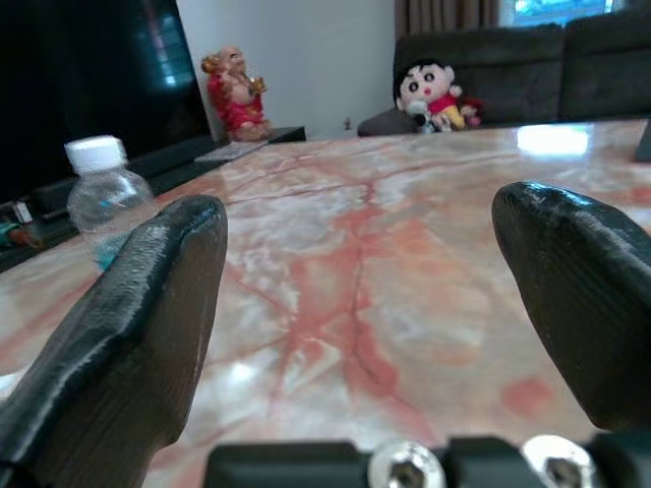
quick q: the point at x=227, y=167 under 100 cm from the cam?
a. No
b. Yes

b. Yes

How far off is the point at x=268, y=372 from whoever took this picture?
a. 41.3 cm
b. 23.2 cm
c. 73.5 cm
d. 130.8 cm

b. 23.2 cm

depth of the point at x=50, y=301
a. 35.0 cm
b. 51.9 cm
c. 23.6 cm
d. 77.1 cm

a. 35.0 cm

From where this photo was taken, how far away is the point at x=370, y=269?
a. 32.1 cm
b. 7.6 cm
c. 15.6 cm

a. 32.1 cm

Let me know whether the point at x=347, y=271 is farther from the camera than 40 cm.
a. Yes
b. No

b. No

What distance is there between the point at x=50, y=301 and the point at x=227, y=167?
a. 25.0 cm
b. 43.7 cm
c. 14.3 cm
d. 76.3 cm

b. 43.7 cm

